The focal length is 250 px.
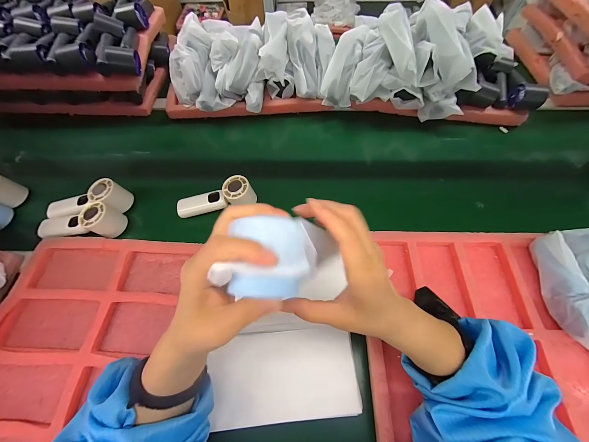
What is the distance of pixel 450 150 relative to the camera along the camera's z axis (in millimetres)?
666

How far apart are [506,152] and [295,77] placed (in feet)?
1.90

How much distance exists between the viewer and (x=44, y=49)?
56.0cm

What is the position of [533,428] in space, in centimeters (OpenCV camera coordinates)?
(22.3, 19.3, 23.0)

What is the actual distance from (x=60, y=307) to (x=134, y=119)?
1.692 ft

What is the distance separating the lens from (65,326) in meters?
0.40

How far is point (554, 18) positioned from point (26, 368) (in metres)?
1.36

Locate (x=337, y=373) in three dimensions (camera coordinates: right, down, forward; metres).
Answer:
(0.070, 0.249, 0.404)

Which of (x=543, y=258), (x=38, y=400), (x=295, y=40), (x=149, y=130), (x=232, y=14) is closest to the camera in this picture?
(x=38, y=400)

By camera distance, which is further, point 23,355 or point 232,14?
point 232,14

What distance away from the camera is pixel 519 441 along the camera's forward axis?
0.742 ft

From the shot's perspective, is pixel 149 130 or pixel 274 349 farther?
pixel 149 130

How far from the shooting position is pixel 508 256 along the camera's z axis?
1.408 feet

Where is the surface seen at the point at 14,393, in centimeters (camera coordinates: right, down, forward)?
(-40.4, 24.8, 35.7)

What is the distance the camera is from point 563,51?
0.61 metres

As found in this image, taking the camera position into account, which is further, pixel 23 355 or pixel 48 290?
pixel 48 290

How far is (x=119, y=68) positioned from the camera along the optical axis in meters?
0.57

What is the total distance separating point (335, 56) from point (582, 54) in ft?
1.92

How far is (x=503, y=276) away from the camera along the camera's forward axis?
42.3cm

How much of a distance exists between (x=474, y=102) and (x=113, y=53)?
83.0 cm

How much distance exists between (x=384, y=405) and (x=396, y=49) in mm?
650

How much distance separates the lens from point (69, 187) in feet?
2.05

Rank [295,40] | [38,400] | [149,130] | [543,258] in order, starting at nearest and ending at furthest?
[38,400] → [543,258] → [295,40] → [149,130]
